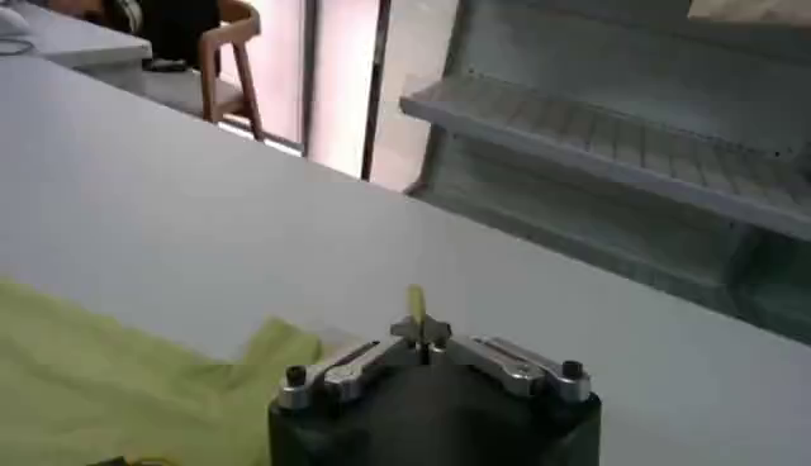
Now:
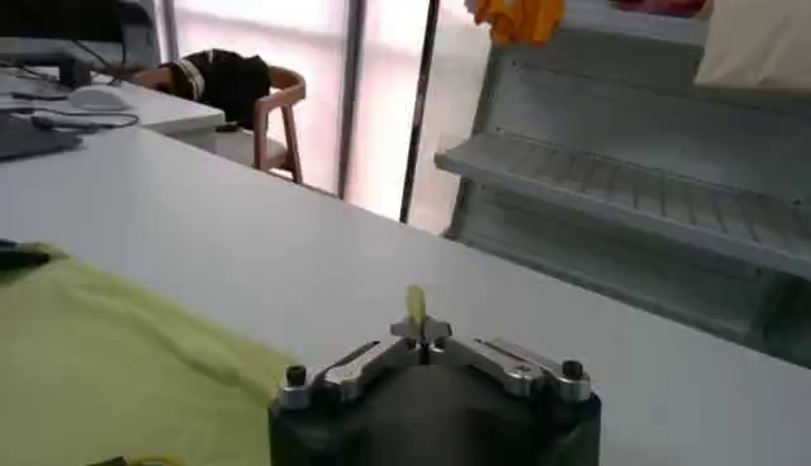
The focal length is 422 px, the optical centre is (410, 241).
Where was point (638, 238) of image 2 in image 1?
[613, 190]
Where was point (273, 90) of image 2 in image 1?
[222, 24]
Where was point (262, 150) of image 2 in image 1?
[212, 93]
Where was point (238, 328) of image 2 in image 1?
[119, 317]
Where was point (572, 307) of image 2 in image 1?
[545, 276]
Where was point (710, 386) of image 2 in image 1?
[701, 371]
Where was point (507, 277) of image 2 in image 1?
[471, 241]
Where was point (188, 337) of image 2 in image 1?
[42, 333]
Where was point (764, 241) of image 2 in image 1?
[744, 194]
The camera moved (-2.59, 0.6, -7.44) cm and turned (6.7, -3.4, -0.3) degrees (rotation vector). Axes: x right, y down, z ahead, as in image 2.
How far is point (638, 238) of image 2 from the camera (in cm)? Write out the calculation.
Same point in image 1: (613, 190)
Lens distortion: small
With the camera's turn undone = (613, 190) rotated by (-6.7, 3.4, 0.3) degrees = (643, 240)
Disparity in x = 643 - 638 = 5 px, too small to triangulate
Estimated depth ≈ 121.7 cm
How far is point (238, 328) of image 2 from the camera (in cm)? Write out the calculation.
Same point in image 1: (119, 317)
Lens distortion: small
With the camera's turn undone = (119, 317) rotated by (-6.7, 3.4, 0.3) degrees = (147, 364)
Disparity in x = 147 - 238 = -91 px
Pixels from centre = 147 - 410 = -263 px
Depth = (focal length · move right - pixels from centre · move ahead) / disparity = (422 · (-2.59) - (-263) · (-7.44)) / (-91) = (-1092.98 - 1956.72) / (-91) = -3049.7 / (-91) = 33.5 cm
